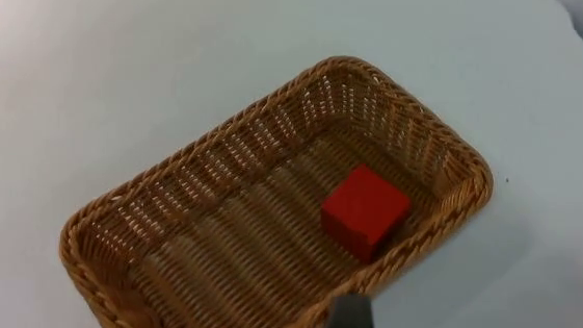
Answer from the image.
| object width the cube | 54 mm |
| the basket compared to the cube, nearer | the cube |
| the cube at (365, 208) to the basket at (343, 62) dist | 151 mm |
